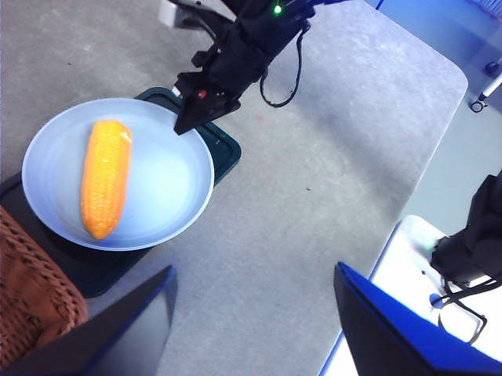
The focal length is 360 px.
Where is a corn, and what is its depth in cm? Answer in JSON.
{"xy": [106, 177], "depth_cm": 38.4}
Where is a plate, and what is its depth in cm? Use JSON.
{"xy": [184, 197], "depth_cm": 44.0}
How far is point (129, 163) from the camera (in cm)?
41.6
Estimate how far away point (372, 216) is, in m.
0.512
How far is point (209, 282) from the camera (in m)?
0.401
